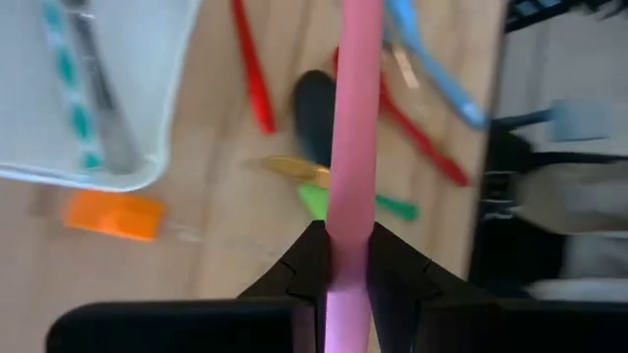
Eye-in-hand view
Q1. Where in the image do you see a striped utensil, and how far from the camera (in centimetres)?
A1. [66, 69], 21cm

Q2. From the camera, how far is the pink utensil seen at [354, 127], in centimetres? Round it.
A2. 9cm

